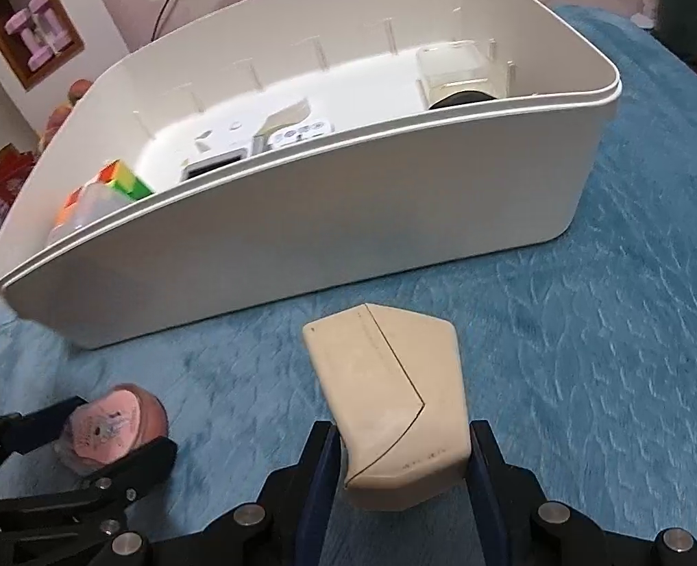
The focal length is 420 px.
Operator: Measure how far the beige case near (396, 402) and the surface at (265, 420) are from each other. (in centimetres) Leave out the unit.
Robot: 8.1
Operator: distance from camera to the beige case near (396, 402) (centimetres)? Leave out the unit.
Robot: 10.7
Operator: distance camera the surface at (193, 262)
(in centimetres) Leave out the unit.
Robot: 16.5
Operator: I want to know how far the surface at (369, 323) is from the camera. (in centimetres) Leave out the unit.
Robot: 12.3
Operator: Is the surface at (259, 78) at less than 10 cm from the camera? Write 1 for yes and 0 for no.
Robot: 0
Operator: In the actual world, the surface at (259, 78) is how far from the surface at (262, 165) (centimetres)? Leave out the unit.
Robot: 24.3
Operator: How far apart, point to point, are the surface at (465, 563) and the surface at (369, 323) (centimetres)? Leave out the unit.
Robot: 8.8
Operator: farther from camera: the surface at (168, 163) or the surface at (465, 563)?
Robot: surface at (168, 163)
